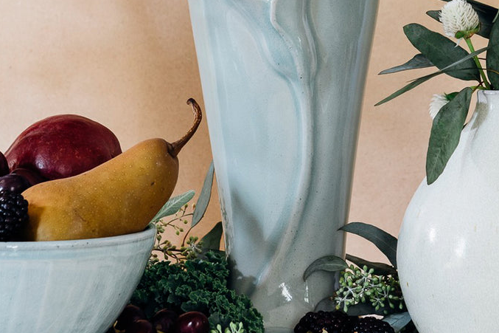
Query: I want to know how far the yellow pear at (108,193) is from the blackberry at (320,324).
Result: About 15.7 cm
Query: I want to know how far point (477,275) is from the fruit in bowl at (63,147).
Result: About 26.4 cm
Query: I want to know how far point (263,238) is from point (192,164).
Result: About 26.6 cm
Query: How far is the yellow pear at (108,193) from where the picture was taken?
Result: About 74.5 cm
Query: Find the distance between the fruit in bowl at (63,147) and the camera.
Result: About 80.6 cm
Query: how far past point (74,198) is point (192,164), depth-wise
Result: About 36.8 cm
